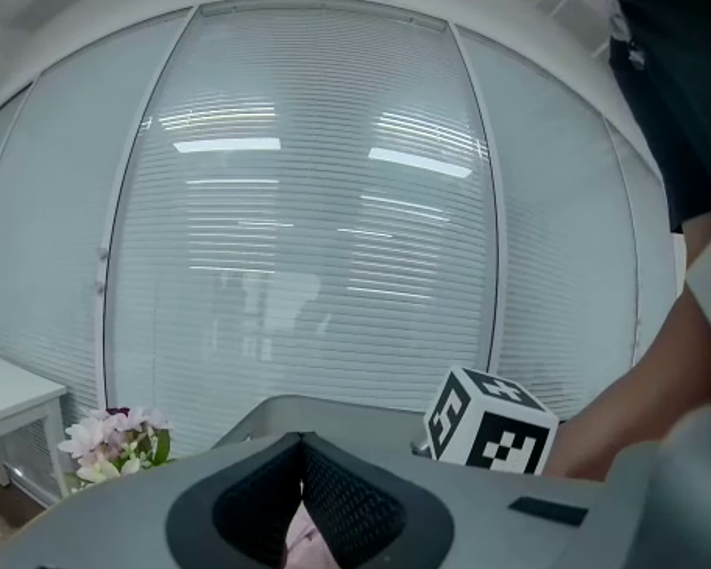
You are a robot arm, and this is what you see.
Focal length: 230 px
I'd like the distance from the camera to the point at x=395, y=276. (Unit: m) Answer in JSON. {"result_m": 0.603}
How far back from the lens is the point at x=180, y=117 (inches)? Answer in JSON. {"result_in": 20.8}
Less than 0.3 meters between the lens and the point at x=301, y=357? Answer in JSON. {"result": false}
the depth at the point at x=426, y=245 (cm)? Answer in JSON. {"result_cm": 63.0}
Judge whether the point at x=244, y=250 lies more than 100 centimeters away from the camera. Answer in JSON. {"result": false}
